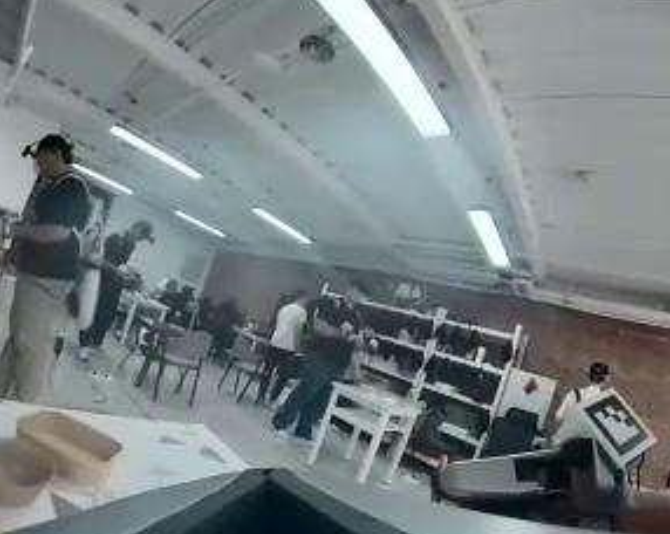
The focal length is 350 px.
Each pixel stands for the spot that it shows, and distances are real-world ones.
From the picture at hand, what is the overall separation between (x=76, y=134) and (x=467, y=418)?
250.09 inches

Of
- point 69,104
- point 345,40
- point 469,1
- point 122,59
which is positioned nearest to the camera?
point 469,1

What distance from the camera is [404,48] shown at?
167.4 cm

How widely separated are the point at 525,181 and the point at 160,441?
3244 mm

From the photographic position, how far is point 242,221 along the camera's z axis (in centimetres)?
463.4

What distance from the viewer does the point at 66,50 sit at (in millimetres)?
2539

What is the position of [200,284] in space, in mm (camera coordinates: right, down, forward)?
(-1784, 226, 4465)

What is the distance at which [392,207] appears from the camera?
4251mm

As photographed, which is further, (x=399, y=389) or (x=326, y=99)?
(x=399, y=389)

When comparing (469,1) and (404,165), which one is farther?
(404,165)

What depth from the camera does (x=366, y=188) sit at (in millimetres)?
4010

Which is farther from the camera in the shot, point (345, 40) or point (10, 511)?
point (345, 40)

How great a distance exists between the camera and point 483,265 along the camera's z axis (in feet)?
14.781

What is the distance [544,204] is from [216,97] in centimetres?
303.6

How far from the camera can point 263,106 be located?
119.87 inches

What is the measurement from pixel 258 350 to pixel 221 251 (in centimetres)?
146.0

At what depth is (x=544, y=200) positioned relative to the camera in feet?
10.127

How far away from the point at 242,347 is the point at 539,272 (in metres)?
3.773

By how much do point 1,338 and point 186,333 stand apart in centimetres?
181.0

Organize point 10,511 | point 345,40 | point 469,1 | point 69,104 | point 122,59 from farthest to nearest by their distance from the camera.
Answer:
point 69,104 → point 122,59 → point 345,40 → point 469,1 → point 10,511

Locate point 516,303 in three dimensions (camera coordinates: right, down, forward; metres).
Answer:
(2.298, 0.431, 4.368)

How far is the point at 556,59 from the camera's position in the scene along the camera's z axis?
69.54 inches

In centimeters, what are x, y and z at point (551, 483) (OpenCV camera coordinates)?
(17.7, 16.4, 23.8)
